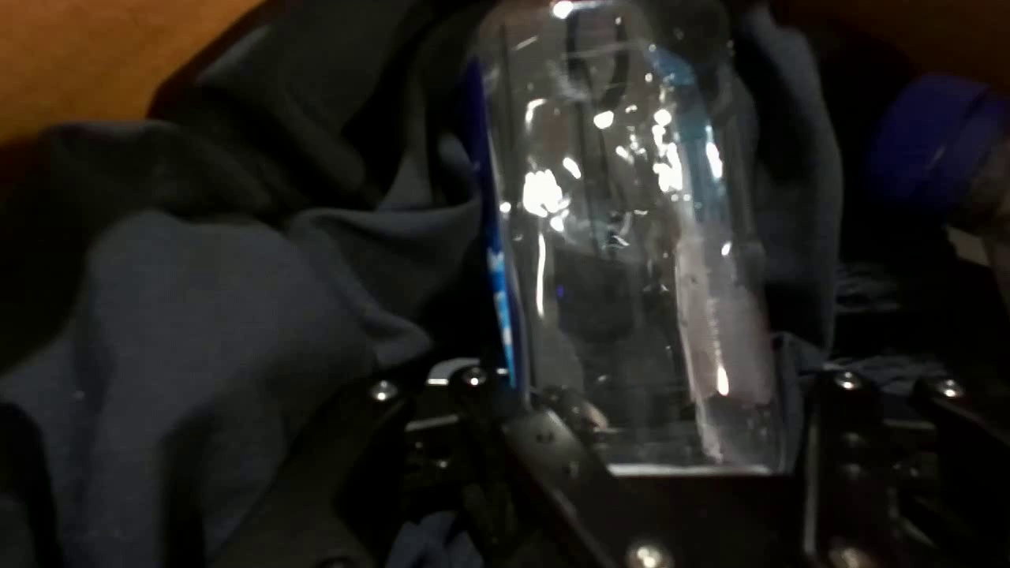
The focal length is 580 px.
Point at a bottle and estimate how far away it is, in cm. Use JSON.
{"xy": [626, 249], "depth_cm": 12.6}
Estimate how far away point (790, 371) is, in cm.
11.9
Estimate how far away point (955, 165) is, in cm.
12.7
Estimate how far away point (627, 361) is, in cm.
12.5
